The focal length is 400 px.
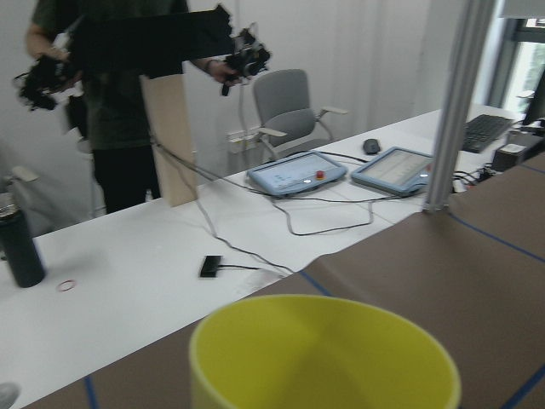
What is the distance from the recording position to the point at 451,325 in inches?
24.91

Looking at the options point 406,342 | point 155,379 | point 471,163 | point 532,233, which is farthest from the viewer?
point 471,163

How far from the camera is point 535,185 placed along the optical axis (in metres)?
1.03

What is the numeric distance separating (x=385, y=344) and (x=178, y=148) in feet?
3.30

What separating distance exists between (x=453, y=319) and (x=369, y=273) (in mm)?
164

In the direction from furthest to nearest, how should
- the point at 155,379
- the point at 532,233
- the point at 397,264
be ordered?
the point at 532,233 > the point at 397,264 > the point at 155,379

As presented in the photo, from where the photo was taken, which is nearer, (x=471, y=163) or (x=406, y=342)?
(x=406, y=342)

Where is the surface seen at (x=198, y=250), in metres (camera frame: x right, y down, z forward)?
(-0.181, 0.110, 0.969)

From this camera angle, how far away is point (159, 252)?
96.5cm

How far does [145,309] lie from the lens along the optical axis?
0.81 m

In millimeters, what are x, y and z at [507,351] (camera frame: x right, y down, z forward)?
(351, 217, 587)

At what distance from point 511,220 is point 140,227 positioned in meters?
0.91

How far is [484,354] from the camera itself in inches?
23.00

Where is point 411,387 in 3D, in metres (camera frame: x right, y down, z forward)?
(0.046, 0.059, 0.129)

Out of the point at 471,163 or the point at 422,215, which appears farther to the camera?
the point at 471,163

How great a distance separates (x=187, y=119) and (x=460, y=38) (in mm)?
666

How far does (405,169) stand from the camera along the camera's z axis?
130.6cm

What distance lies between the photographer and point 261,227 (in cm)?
108.0

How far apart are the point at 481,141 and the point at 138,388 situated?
1.47 metres

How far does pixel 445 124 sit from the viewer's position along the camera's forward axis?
0.84 metres

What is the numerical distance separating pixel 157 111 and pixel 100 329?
54.5cm

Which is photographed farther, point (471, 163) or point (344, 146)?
point (344, 146)

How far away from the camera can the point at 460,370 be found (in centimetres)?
56.3
